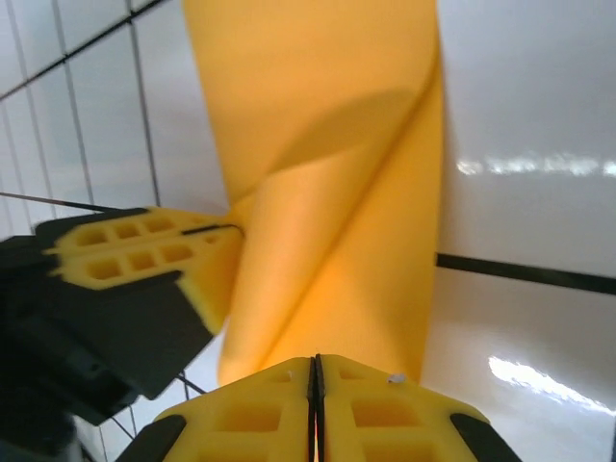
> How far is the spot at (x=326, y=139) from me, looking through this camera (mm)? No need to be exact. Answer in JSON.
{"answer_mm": 121}
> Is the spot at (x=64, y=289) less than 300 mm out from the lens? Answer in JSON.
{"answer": true}
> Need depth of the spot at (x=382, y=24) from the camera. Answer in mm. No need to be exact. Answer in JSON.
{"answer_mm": 101}
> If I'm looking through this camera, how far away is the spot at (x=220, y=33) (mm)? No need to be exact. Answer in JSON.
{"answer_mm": 143}
